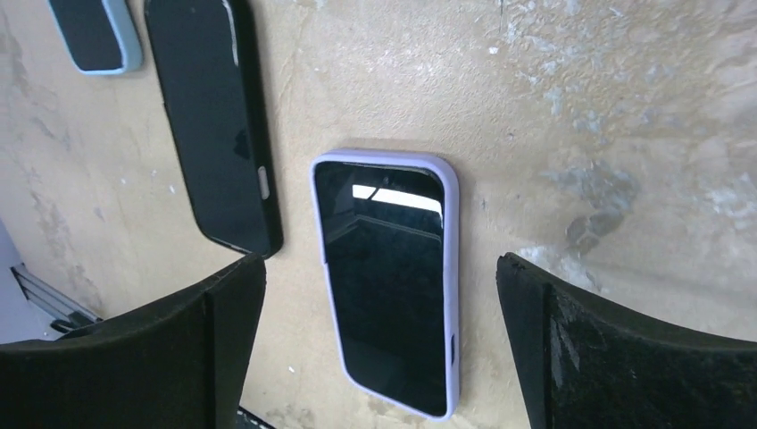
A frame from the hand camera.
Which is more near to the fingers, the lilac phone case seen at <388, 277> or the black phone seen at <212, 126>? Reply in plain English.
Between the lilac phone case seen at <388, 277> and the black phone seen at <212, 126>, the end effector is closest to the lilac phone case.
